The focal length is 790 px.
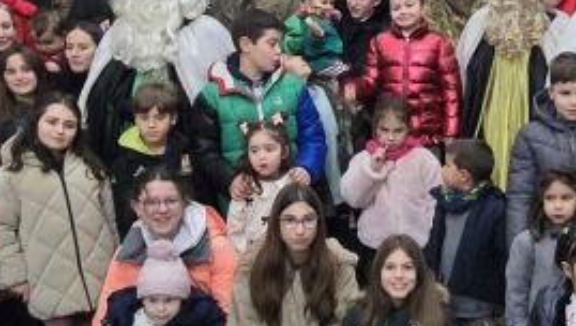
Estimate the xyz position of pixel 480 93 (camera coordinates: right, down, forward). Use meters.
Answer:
(0.92, -0.33, 3.68)

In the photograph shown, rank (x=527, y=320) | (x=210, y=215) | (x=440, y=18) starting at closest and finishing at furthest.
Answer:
(x=527, y=320), (x=210, y=215), (x=440, y=18)

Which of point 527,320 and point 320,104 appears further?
point 320,104

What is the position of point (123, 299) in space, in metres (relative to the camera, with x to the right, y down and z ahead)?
(-0.58, 0.49, 3.09)

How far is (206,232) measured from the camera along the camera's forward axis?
3.16m

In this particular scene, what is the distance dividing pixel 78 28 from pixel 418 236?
210cm

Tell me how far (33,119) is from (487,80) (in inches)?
76.7

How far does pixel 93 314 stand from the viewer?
351cm

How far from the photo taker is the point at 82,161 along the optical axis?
3.40 m

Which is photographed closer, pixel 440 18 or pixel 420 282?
pixel 420 282

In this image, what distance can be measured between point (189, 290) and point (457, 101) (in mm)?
1495

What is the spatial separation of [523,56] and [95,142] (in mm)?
2015

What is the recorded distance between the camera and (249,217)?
11.0ft

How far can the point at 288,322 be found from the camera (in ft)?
9.56

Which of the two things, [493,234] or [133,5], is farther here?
[133,5]

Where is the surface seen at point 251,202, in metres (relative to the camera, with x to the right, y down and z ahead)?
(-0.13, 0.16, 3.35)

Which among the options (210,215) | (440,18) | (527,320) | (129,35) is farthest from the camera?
(440,18)

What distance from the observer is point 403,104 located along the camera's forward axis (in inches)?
130

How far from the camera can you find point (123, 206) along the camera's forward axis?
11.7 ft

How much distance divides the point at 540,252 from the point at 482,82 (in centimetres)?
125

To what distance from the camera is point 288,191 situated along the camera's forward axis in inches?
112

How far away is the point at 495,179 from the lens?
11.8 ft

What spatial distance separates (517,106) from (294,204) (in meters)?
1.32
